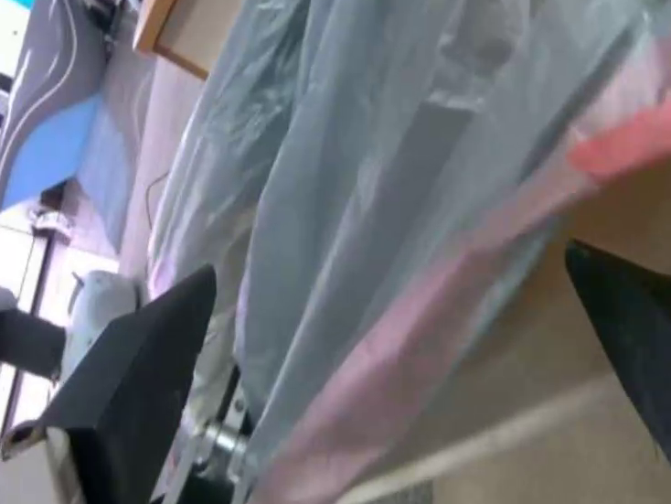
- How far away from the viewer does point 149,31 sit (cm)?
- 40.2 cm
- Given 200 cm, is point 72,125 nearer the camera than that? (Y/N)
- N
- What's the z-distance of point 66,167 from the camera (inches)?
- 170.2 in
